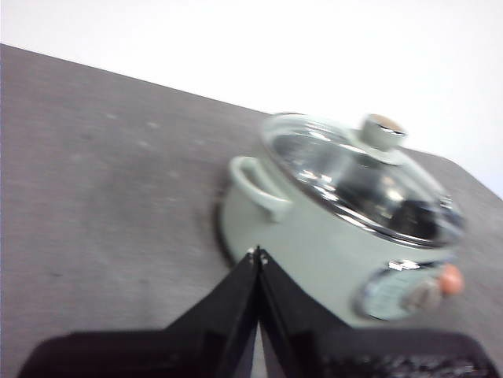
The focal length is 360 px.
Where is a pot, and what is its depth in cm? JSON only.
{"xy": [362, 227], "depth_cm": 28.4}
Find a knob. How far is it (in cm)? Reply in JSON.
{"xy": [381, 133], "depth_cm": 34.8}
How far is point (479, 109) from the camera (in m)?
1.042
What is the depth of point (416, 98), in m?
0.958
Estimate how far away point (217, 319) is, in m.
0.083
